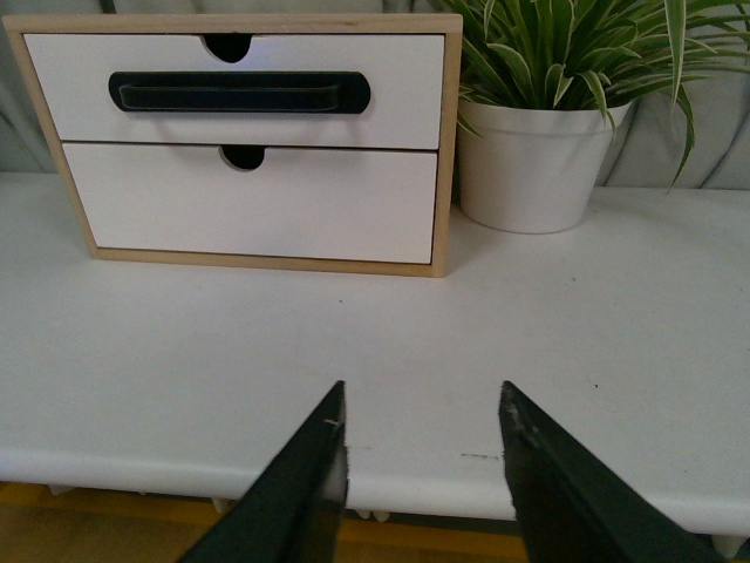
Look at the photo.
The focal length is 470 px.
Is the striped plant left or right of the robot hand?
For the striped plant, it's right.

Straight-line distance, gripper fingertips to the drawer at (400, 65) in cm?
Looks like 29.6 cm.

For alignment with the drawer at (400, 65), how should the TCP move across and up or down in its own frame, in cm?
Move 0.9 cm to the right and 4.1 cm up.

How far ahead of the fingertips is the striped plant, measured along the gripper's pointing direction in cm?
Still 41.8 cm.

